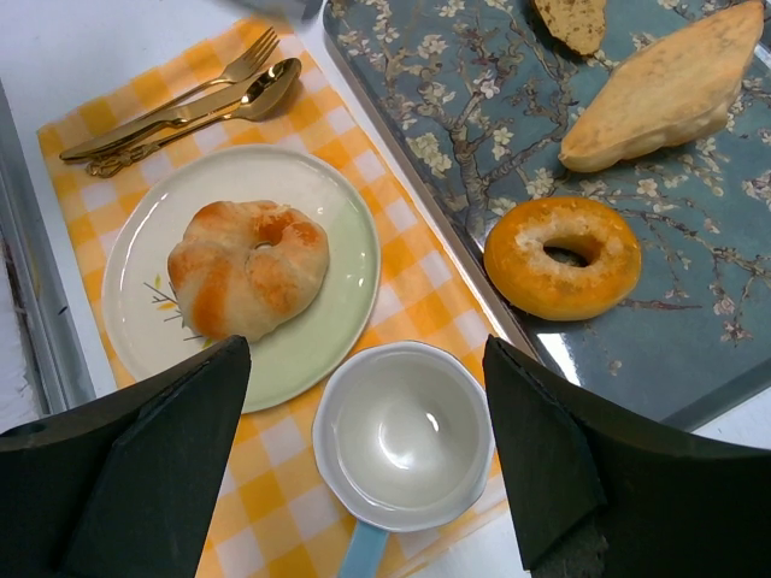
The gripper's remaining advance to be level with the white cup at x=402, y=430 is 0.7 inches.
With respect to the gripper tips, the lateral displacement of the white cup at x=402, y=430 is 0.6 inches right.
I need to move sideways to line up with the plate at x=293, y=358, and the move is 2.3 inches left.
Along the tool axis, the plate at x=293, y=358 sits beyond the tool tip by 3.6 inches.
With respect to the fingers, the long pale pointed pastry at x=670, y=95 is located on the right.
